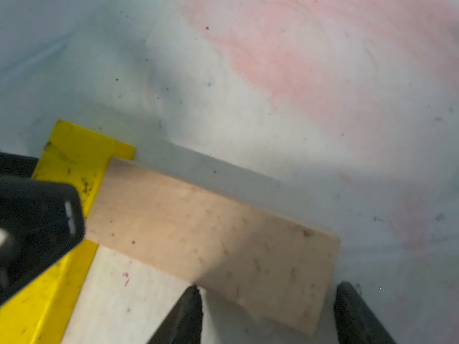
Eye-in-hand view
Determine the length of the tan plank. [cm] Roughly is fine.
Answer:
9 cm
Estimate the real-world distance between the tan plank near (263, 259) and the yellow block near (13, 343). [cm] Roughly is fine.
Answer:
10 cm
